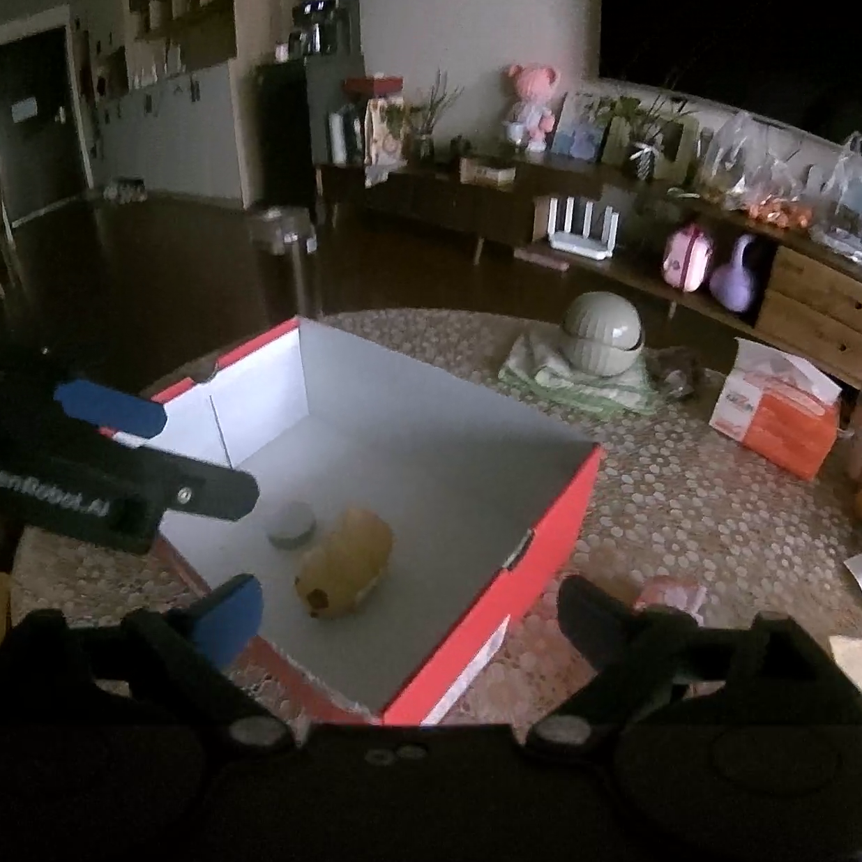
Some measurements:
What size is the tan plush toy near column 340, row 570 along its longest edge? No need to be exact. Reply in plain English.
The estimated length of the tan plush toy near column 340, row 570 is 3 inches.
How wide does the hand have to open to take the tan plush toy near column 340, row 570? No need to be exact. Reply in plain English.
The true width of the tan plush toy near column 340, row 570 is 2 inches.
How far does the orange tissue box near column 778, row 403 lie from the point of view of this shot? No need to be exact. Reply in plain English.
The orange tissue box near column 778, row 403 is at a depth of 16 inches.
